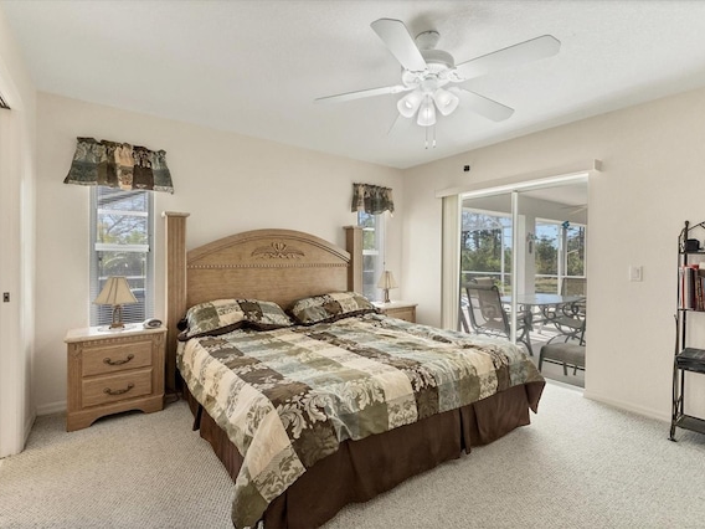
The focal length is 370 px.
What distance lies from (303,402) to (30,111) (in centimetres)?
292

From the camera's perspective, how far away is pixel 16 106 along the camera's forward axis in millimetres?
2316

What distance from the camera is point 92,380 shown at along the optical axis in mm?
2734

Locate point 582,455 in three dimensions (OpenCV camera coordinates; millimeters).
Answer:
(1500, 1241, 2450)

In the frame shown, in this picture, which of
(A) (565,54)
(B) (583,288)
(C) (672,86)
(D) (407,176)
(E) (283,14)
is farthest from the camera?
(D) (407,176)

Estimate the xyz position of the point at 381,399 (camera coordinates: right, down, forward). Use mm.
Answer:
(159, 737, 2047)

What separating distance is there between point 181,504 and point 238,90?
2751 millimetres

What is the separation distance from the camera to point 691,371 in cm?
267

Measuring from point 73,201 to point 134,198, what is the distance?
1.49ft

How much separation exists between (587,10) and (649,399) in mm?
2901

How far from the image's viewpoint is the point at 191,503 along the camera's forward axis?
1938mm

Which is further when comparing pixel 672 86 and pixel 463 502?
pixel 672 86

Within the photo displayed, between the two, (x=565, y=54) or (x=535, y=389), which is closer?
(x=565, y=54)

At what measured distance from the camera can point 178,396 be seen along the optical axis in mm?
3303

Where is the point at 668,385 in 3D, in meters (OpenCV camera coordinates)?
(2.48, 0.95, 2.95)

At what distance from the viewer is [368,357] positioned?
8.34 ft

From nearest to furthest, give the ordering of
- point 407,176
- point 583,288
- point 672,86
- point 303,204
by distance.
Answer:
point 672,86
point 583,288
point 303,204
point 407,176

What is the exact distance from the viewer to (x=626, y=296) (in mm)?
3177

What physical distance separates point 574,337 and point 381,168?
3.04m

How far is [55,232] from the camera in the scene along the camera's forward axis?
118 inches

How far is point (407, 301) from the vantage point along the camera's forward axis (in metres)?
5.25

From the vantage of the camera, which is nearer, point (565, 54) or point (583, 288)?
point (565, 54)

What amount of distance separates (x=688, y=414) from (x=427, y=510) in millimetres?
2367
